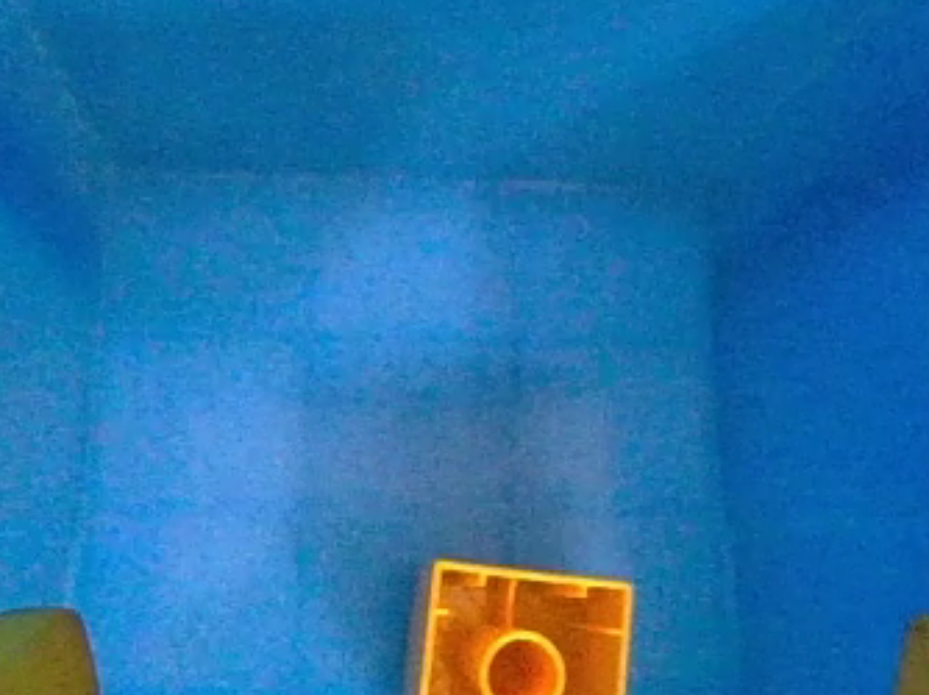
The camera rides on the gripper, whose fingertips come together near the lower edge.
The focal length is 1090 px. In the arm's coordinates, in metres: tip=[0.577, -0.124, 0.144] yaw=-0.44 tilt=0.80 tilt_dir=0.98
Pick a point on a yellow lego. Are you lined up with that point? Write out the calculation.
Yellow lego: pixel (521, 651)
Going straight down, the gripper lands at: (413, 648)
Gap right in the picture ≈ 0.017 m
Gap up in the picture ≈ -0.001 m
Picture right, in the arm's axes = (cos(yaw), sin(yaw)) = (cos(-0.44), sin(-0.44)) = (0.905, -0.426)
Picture up, in the arm's axes = (-sin(yaw), cos(yaw)) = (0.426, 0.905)
Move = gap right · picture right + gap up · picture up = 0.017 · (0.905, -0.426) + (-0.001) · (0.426, 0.905) = (0.015, -0.008) m
Goal = tip + move = (0.577, -0.124) + (0.015, -0.008) = (0.592, -0.132) m
Length of the move = √(0.015² + (-0.008)²) = 0.017 m
Lined up (within 0.02 m)? 0.017 < 0.02, so yes
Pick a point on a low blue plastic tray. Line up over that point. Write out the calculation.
Low blue plastic tray: pixel (287, 179)
Going straight down, the gripper lands at: (413, 648)
Gap right in the picture ≈ -0.026 m
Gap up in the picture ≈ 0.091 m
Picture right, in the arm's axes = (cos(yaw), sin(yaw)) = (cos(-0.44), sin(-0.44)) = (0.905, -0.426)
Picture up, in the arm's axes = (-sin(yaw), cos(yaw)) = (0.426, 0.905)
Move = gap right · picture right + gap up · picture up = -0.026 · (0.905, -0.426) + 0.091 · (0.426, 0.905) = (0.015, 0.093) m
Goal = tip + move = (0.577, -0.124) + (0.015, 0.093) = (0.592, -0.031) m
Length of the move = √(0.015² + 0.093²) = 0.094 m
Lined up already (within 0.02 m)? 0.094 ≥ 0.02, so no
